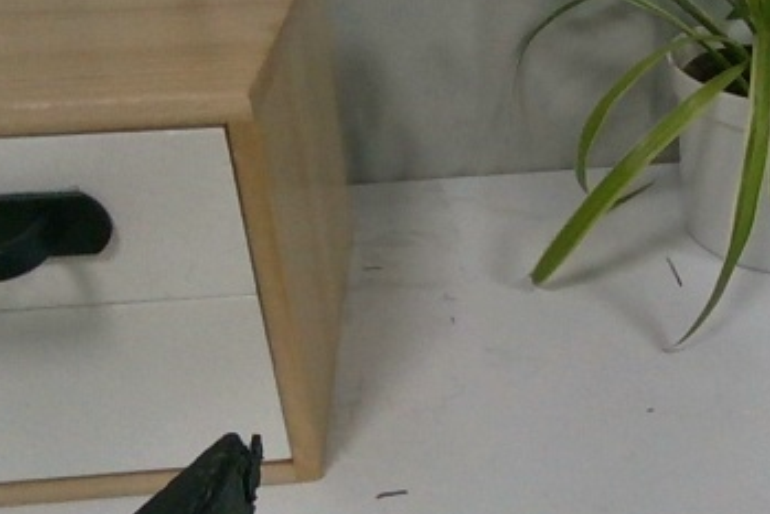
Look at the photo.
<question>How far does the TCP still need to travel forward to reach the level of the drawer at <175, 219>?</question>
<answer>0.242 m.</answer>
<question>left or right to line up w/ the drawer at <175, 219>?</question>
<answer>Left.</answer>
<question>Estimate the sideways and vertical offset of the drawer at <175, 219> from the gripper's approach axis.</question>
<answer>Left: 0.145 m, down: 0.105 m.</answer>
